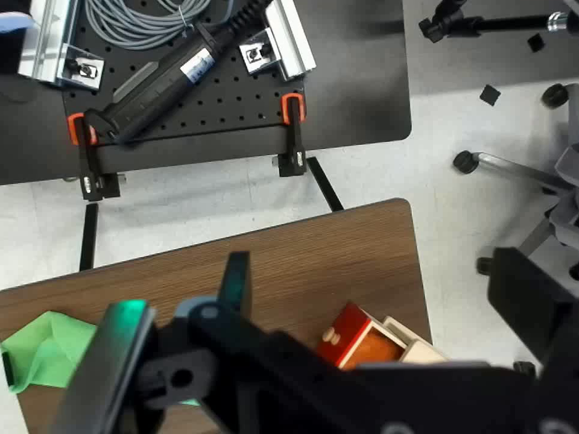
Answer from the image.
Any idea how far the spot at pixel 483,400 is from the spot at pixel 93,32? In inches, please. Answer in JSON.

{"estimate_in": 25.7}

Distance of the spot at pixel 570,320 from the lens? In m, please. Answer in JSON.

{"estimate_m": 0.106}

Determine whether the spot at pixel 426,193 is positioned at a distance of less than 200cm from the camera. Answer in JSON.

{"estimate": true}

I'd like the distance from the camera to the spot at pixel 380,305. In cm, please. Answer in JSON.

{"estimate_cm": 70.6}

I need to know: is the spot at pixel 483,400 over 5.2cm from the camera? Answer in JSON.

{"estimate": true}

